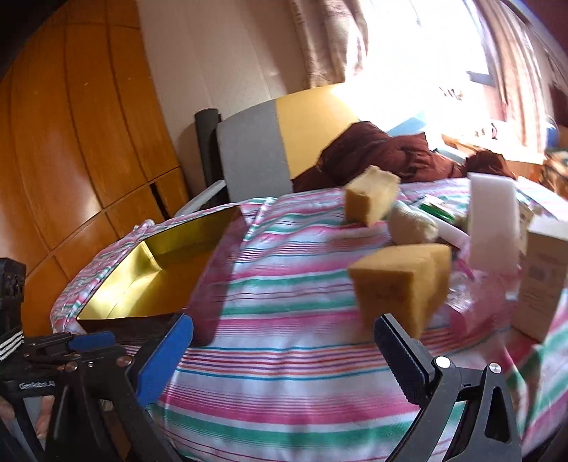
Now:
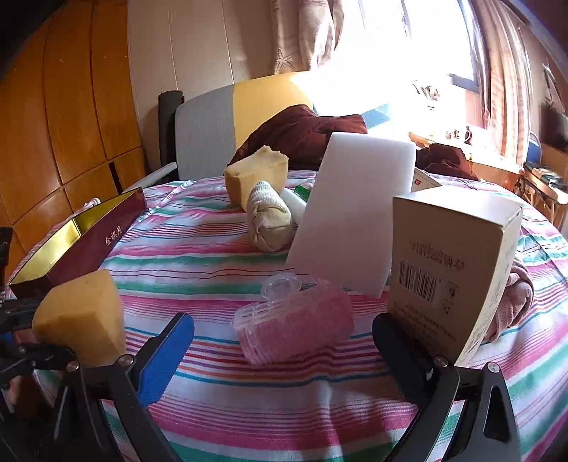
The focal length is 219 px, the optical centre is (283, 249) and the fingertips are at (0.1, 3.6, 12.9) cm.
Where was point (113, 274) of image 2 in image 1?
[260, 297]
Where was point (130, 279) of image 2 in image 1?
[295, 300]
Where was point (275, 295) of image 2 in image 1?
[461, 287]
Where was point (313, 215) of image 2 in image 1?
[479, 234]
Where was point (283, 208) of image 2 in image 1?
[434, 224]
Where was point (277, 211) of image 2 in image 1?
[431, 227]
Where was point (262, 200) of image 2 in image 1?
[421, 219]
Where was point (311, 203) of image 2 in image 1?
[474, 226]
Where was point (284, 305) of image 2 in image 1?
[476, 290]
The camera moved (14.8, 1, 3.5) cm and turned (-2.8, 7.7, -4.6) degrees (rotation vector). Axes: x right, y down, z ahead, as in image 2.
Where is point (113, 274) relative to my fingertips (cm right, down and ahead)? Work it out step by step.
Same point in image 1: (260, 297)
Lens distortion: too large to triangulate
Depth by eye ~ 21.2 cm
Right of the camera ~ -21.2 cm
Down from the camera ~ 3.1 cm
Offset = (right, down, depth) - fingertips = (-21.2, 3.1, 21.2) - (0.1, 3.6, 12.9) = (-21.3, -0.5, 8.3) cm
Is that point where the fingertips would close? no
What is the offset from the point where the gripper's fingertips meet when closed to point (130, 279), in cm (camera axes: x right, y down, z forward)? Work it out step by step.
Same point in image 1: (295, 300)
Lens distortion: too large to triangulate
Depth by eye ~ 20.2 cm
Right of the camera ~ -17.3 cm
Down from the camera ~ 3.4 cm
Offset = (right, down, depth) - fingertips = (-17.3, 3.4, 20.2) - (0.1, 3.6, 12.9) = (-17.4, -0.2, 7.3) cm
Is that point where the fingertips would close? no
